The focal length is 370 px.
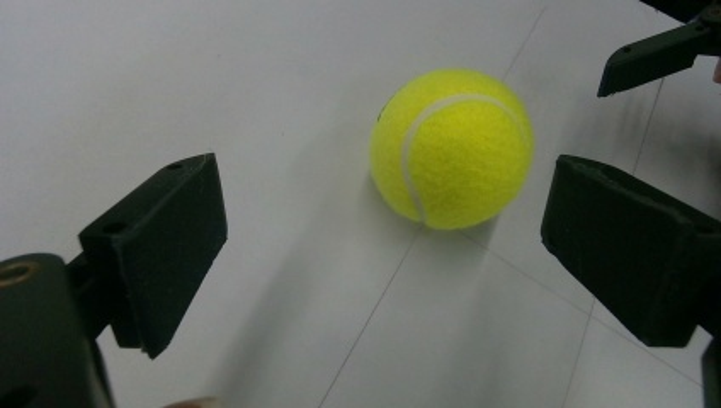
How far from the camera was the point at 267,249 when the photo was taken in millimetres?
162

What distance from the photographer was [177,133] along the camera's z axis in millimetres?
174

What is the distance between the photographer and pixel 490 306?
171mm

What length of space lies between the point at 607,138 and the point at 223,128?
0.223 m

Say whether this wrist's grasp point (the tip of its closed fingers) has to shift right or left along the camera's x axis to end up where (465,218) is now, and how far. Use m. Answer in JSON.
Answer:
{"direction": "right", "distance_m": 0.035}

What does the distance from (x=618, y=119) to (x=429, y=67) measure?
12.6 cm

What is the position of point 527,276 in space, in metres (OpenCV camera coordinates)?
(0.082, 0.035, 0.180)

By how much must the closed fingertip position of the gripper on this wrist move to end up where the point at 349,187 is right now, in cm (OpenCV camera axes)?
(-1.0, -0.3, 7.3)

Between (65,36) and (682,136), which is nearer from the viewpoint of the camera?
(65,36)

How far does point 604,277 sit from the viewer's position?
0.075 metres

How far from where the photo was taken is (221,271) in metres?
0.155

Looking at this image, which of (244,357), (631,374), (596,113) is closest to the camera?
(244,357)

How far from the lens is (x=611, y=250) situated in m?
0.074

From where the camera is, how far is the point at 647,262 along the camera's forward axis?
0.219ft

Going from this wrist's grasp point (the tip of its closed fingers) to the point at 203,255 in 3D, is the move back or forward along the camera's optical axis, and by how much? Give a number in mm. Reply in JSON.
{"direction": "back", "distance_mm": 22}

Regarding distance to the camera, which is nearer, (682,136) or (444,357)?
(444,357)

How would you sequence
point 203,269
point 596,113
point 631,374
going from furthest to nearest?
point 596,113, point 631,374, point 203,269

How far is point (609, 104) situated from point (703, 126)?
0.068 meters

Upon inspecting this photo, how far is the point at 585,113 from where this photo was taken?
0.230m

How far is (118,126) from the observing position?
0.558 ft

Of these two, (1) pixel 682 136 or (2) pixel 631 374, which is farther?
(1) pixel 682 136

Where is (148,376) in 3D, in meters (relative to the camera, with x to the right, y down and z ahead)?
(-0.079, 0.064, 0.136)

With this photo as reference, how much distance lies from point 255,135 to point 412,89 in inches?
3.29

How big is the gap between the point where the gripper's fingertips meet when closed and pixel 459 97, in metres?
0.050

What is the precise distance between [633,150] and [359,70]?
17.4 cm

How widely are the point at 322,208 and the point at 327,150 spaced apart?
0.031 metres

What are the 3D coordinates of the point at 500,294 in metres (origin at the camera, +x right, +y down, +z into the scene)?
(0.066, 0.043, 0.174)
